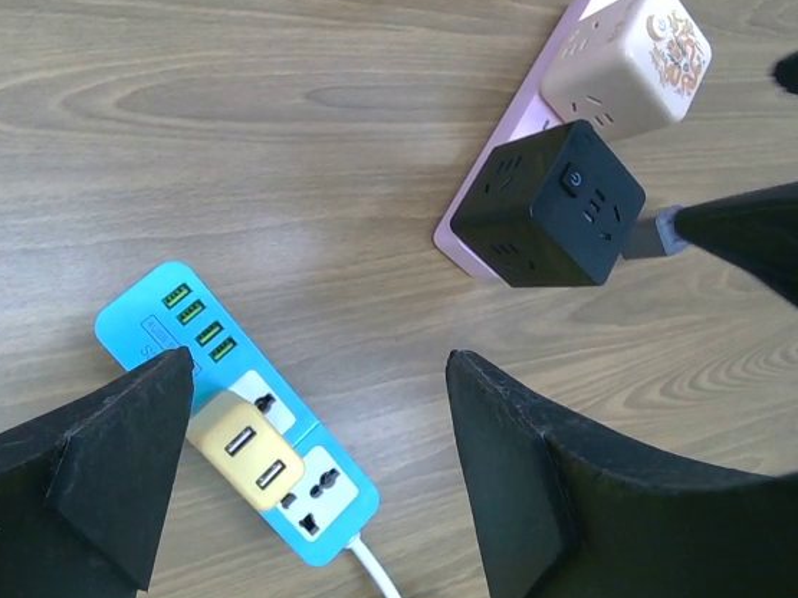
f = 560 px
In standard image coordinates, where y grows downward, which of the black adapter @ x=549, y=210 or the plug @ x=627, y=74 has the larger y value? The black adapter
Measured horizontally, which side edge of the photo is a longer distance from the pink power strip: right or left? Left
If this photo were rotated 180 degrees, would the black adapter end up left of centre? Yes
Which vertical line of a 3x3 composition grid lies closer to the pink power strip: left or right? Right
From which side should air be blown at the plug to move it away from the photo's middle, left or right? Left
